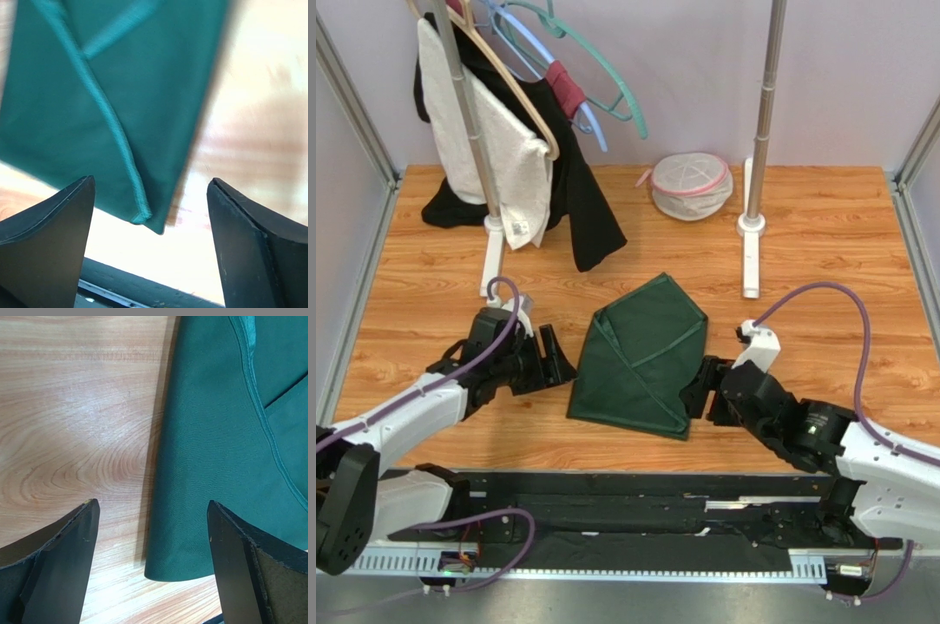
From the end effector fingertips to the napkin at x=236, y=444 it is 98 mm.
